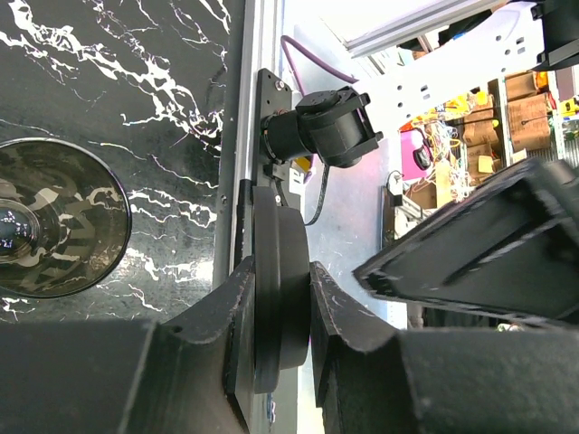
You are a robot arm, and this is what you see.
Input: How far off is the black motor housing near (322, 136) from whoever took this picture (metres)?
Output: About 0.409 metres
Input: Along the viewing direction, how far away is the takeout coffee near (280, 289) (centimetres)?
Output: About 12.3 centimetres
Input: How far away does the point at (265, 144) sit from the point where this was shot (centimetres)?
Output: About 47.1 centimetres
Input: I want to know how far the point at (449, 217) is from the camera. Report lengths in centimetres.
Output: About 14.8 centimetres
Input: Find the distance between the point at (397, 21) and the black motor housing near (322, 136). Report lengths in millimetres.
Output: About 426 millimetres
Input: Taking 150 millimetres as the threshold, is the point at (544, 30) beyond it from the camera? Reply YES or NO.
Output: YES
